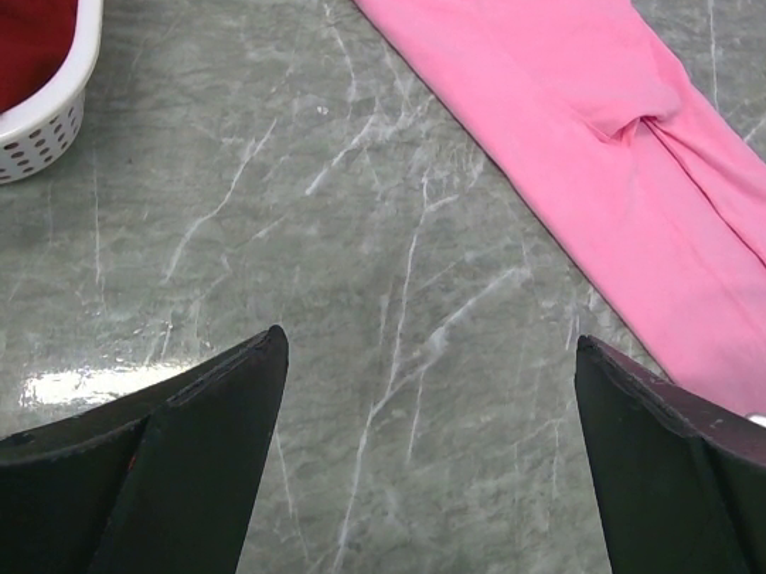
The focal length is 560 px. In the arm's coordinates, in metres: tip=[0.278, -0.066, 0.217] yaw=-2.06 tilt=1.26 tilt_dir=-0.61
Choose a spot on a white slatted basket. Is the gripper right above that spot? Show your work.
White slatted basket: pixel (38, 128)
Going straight down, the gripper lands at: (316, 421)
Offset right in the picture ≈ -0.147 m
Offset up in the picture ≈ 0.111 m
Picture right, in the arm's axes = (cos(yaw), sin(yaw)) = (cos(-2.06), sin(-2.06)) = (-0.470, -0.883)
Picture up, in the arm's axes = (-sin(yaw), cos(yaw)) = (0.883, -0.470)
Move = offset right × picture right + offset up × picture up = -0.147 × (-0.470, -0.883) + 0.111 × (0.883, -0.470) = (0.167, 0.078) m
Goal = tip + move = (0.278, -0.066) + (0.167, 0.078) = (0.445, 0.012) m
Distance to move = √(0.167² + 0.078²) = 0.184 m
Lined up (within 0.02 m)? 0.184 ≥ 0.02, so no
